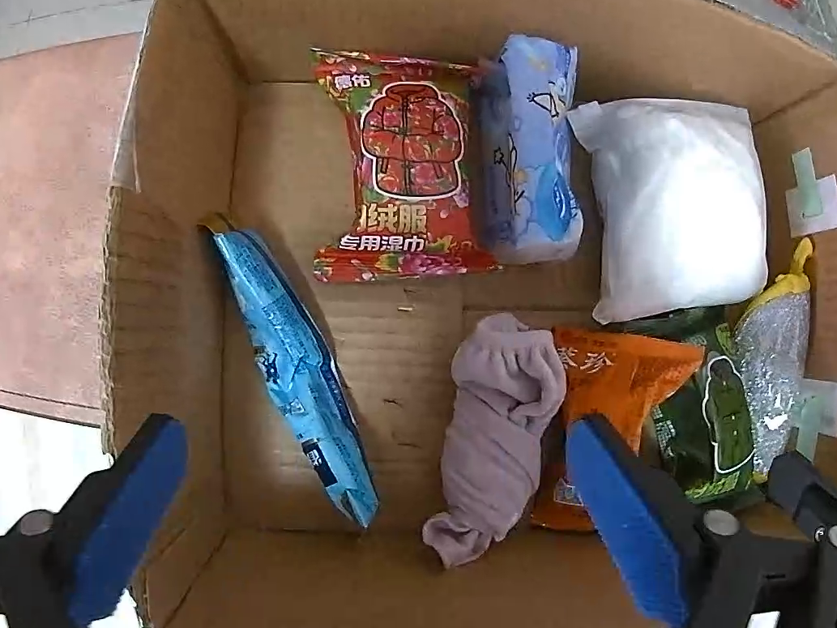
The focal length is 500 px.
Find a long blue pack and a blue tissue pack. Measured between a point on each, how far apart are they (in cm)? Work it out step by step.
Long blue pack: at (289, 364), depth ≈ 22.9 cm
Blue tissue pack: at (528, 151), depth ≈ 19.5 cm
Gap across the image ≈ 13.9 cm
Depth gap = 22.9 - 19.5 = 3.4 cm
Straight-line distance = √(gap across the image² + depth gap²) = √(13.9² + 3.4²) = 14.3 cm
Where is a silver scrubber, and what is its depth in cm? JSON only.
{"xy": [772, 364], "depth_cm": 21.1}
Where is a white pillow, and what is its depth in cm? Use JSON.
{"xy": [680, 203], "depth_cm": 20.0}
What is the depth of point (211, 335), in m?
0.23
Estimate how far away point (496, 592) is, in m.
0.18
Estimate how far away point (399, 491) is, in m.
0.24
